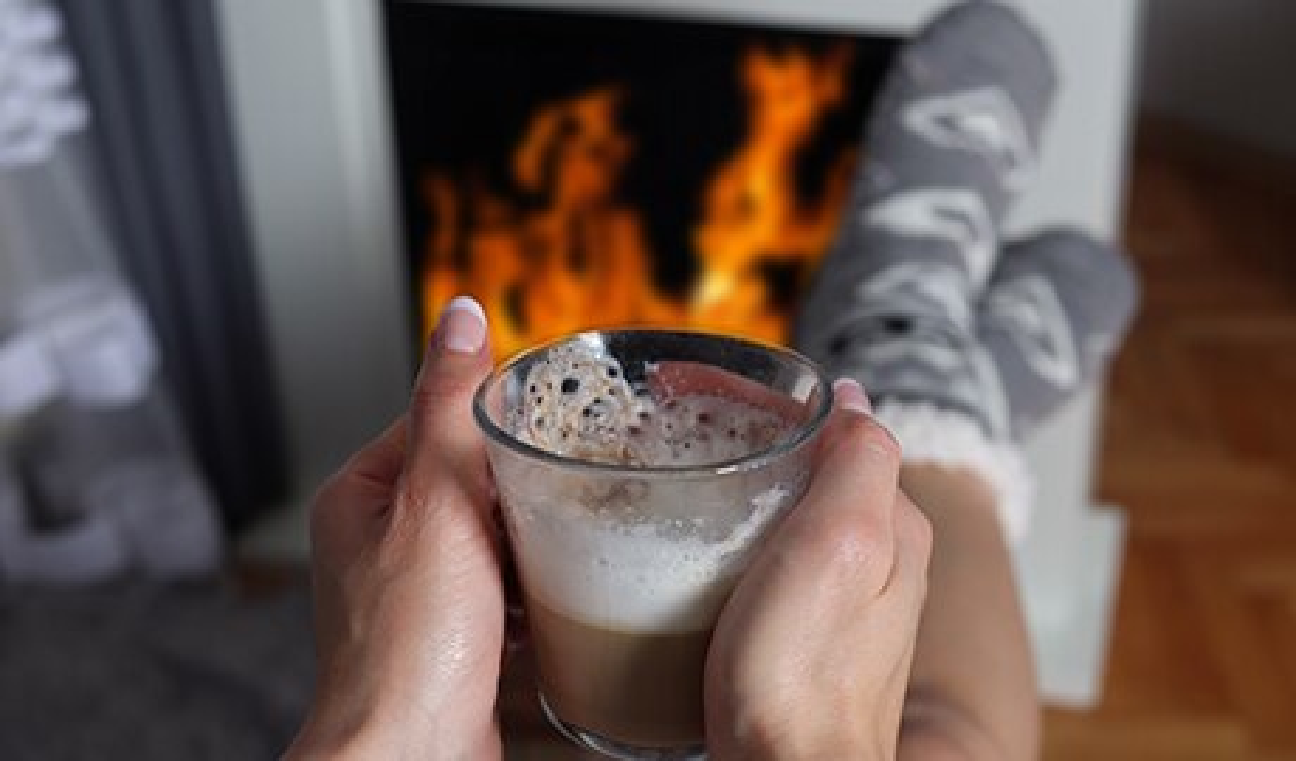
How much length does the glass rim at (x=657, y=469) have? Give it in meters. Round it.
0.09 m

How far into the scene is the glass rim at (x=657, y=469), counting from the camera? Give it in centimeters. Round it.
64 cm

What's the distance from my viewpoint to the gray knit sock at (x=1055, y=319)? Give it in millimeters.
1154 mm

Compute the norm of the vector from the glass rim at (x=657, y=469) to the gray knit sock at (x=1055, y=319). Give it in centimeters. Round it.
55 cm

